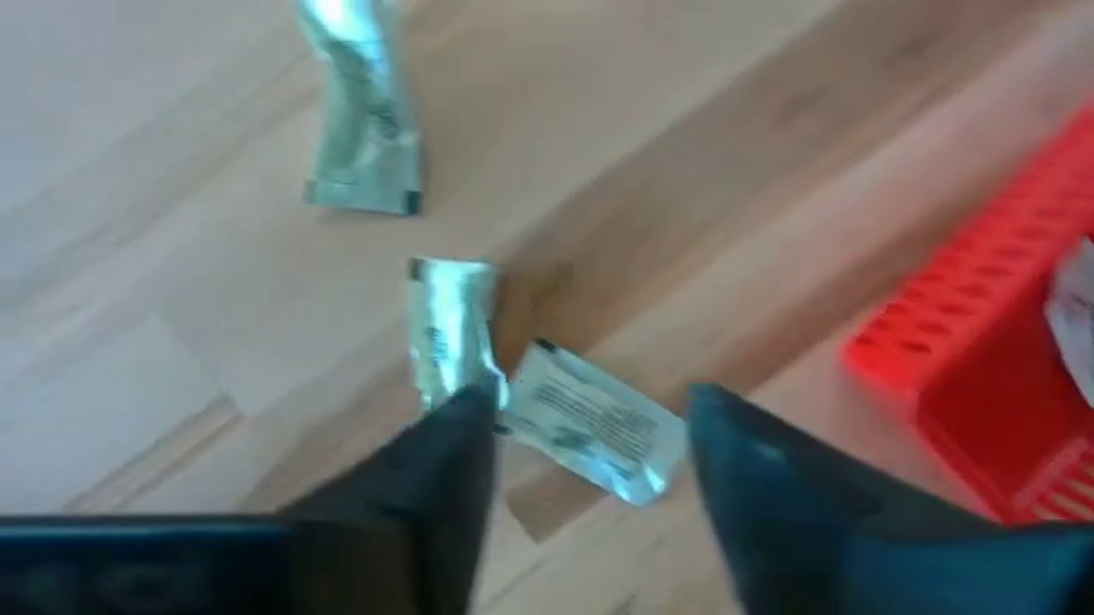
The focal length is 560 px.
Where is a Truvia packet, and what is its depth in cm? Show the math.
Position in the image: (575, 415)
Endpoints: (514, 379), (674, 469)
Span in the image = sqrt((674 - 514)^2 + (469 - 379)^2) = 184 px
Real span ≈ 6.1 cm
Depth = focal length * real span / span in the image = 560 * 6.1 / 184 = 18.6 cm
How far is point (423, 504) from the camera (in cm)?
6.2
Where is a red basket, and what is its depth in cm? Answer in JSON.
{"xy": [954, 352], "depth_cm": 14.7}
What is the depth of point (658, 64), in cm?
17.0
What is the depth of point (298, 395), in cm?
17.2
